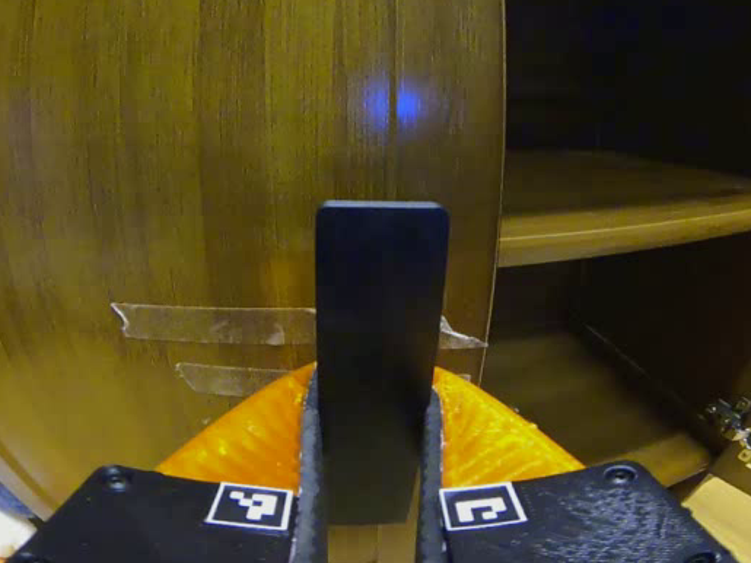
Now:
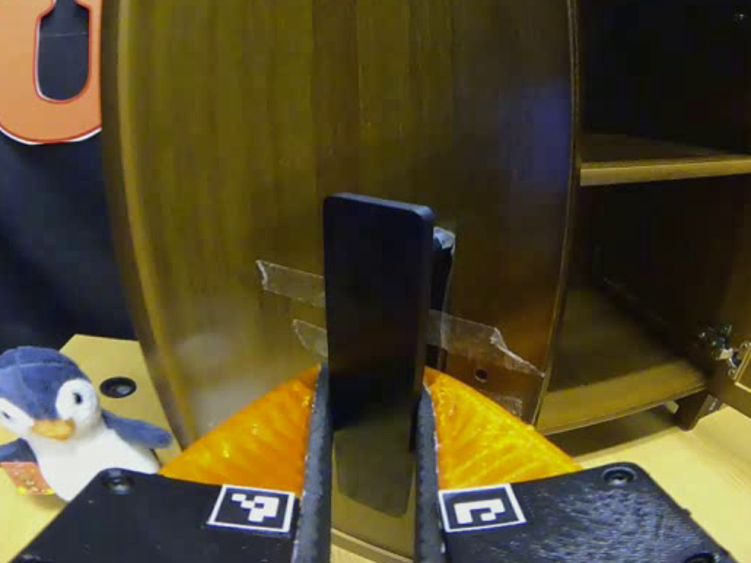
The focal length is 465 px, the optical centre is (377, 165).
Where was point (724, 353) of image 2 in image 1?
[738, 434]
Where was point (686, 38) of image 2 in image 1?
[714, 26]
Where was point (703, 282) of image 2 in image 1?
[719, 346]
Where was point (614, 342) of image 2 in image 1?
[598, 411]
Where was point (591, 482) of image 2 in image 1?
on the gripper
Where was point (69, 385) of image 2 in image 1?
out of view
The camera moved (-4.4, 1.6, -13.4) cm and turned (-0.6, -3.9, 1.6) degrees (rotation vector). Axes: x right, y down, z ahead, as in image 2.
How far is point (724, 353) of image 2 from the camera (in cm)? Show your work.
Match in image 1: (738, 434)
Lens distortion: too large to triangulate
Estimated depth: about 33.1 cm
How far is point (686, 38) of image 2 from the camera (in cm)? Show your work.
Match in image 1: (714, 26)
Lens distortion: too large to triangulate
Estimated depth: about 39.6 cm
